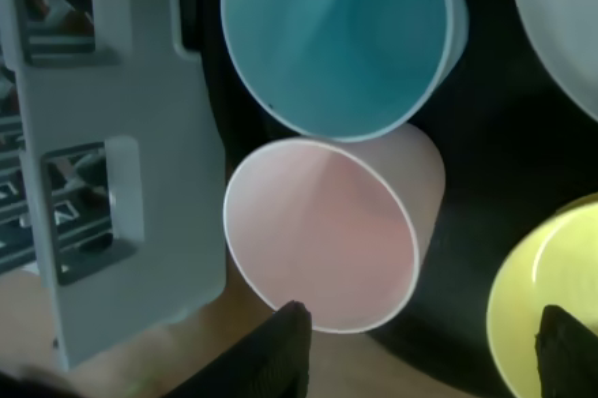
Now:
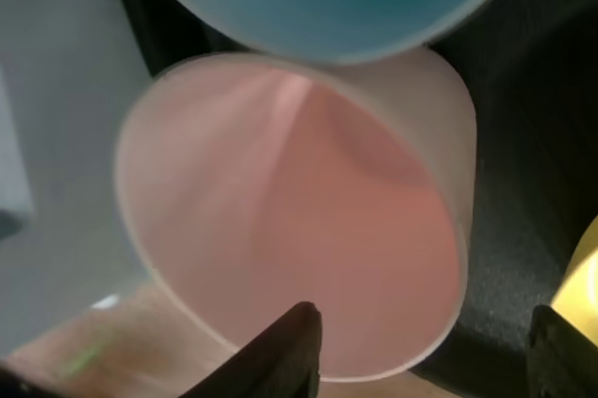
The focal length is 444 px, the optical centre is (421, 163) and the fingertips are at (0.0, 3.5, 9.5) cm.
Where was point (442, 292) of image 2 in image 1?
[400, 285]
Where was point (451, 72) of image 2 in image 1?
[428, 142]
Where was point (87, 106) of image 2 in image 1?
[183, 170]
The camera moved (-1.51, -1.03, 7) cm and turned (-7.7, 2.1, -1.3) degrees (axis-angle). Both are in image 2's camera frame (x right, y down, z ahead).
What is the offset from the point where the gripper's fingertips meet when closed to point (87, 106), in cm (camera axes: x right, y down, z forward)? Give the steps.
In image 1: (183, 170)
Lens distortion: small
Without the rotation = (183, 170) rotated by (7.7, -2.1, 1.3) degrees = (160, 104)
Shift in x = 160 - 87 = 73 px
Pixels from centre = 160 - 421 = -261 px
Depth = (focal length * move right - pixels from centre * move ahead) / shift = (444 * (-1.51) - (-261) * 7) / 73 = (-670.44 - (-1827)) / 73 = 1156.56 / 73 = 15.8 cm
Right of the camera ~ -12.0 cm
Down from the camera ~ -2.1 cm
Offset = (right, down, depth) - fingertips = (-12.0, -2.1, 15.8) - (0.0, 3.5, 9.5) = (-12.0, -5.6, 6.3) cm
Would the fingertips close on that exact spot? no
